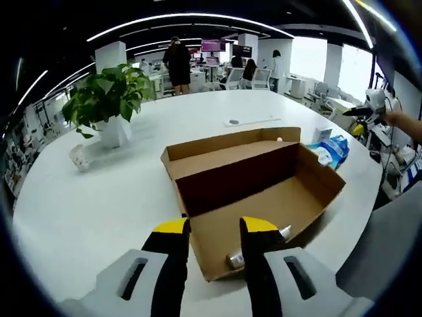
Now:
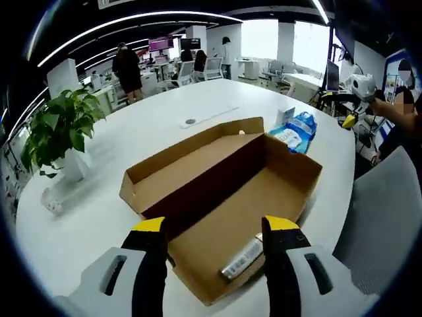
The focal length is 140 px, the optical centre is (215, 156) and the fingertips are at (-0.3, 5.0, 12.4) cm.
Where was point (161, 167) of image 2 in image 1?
[200, 153]
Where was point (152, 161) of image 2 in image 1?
[193, 145]
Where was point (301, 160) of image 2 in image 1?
[328, 174]
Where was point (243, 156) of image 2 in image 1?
[276, 160]
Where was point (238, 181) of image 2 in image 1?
[267, 182]
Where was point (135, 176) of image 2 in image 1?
[173, 154]
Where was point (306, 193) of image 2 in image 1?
[325, 205]
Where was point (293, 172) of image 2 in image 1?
[318, 185]
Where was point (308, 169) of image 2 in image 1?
[332, 182]
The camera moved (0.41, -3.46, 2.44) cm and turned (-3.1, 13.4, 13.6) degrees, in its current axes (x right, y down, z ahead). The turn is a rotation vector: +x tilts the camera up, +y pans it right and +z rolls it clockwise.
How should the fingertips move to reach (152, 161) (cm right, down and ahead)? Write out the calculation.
Match in image 1: (193, 145)
Lens distortion: small
Corrected for the turn = (193, 145) rotated by (3.1, -13.4, -13.6) degrees = (154, 146)
Disparity in y = 146 − 161 = -15 px
Pixels from centre = 146 − 156 = -10 px
Depth = (focal length × move down − pixels from centre × move ahead) ÷ disparity = (140 × (-3.46) − (-10) × 2.44) ÷ (-15) = (-484.4 − (-24.4)) ÷ (-15) = -460 ÷ (-15) = 30.7 cm
Right of the camera ≈ -15.0 cm
Down from the camera ≈ 1.1 cm
From the fingertips = (right, down, depth) − fingertips = (-15.0, 1.1, 30.7) − (-0.3, 5.0, 12.4) = (-14.7, -3.9, 18.3) cm
Is that point where the fingertips would close? no
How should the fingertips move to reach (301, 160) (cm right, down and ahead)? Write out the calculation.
Match in image 1: (328, 174)
Lens distortion: too large to triangulate
Depth ≈ 24.6 cm
Right of the camera ≈ 17.5 cm
Down from the camera ≈ 0.8 cm
From the fingertips = (right, down, depth) − fingertips = (17.5, 0.8, 24.6) − (-0.3, 5.0, 12.4) = (17.8, -4.2, 12.2) cm
Is that point where the fingertips would close? no
